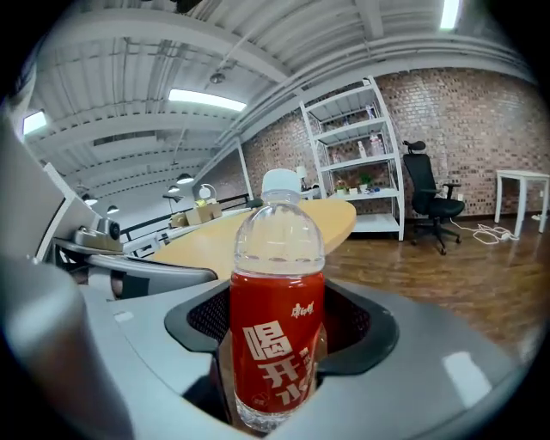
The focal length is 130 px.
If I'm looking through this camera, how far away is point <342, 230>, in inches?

11.3 in, roughly.

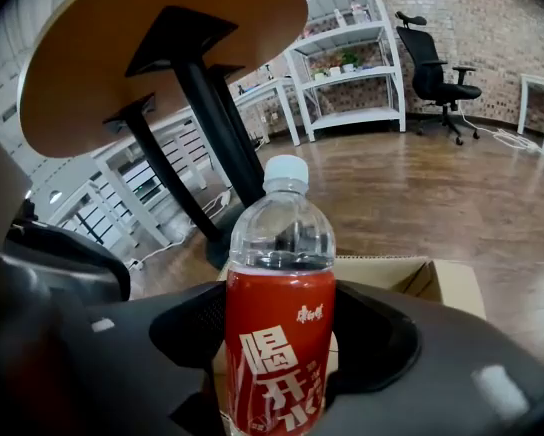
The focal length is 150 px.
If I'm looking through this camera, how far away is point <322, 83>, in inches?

42.1 in, roughly.

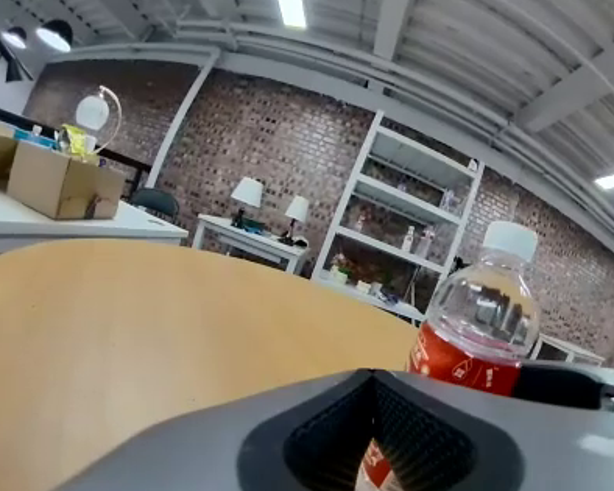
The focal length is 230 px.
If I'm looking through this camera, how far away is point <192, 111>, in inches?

101.9 in, roughly.

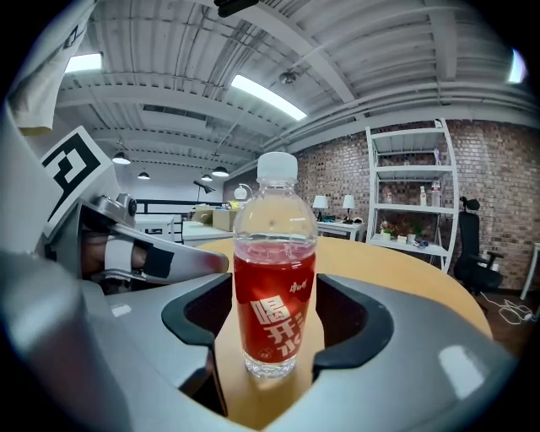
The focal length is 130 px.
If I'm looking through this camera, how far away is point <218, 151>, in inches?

150.0 in, roughly.

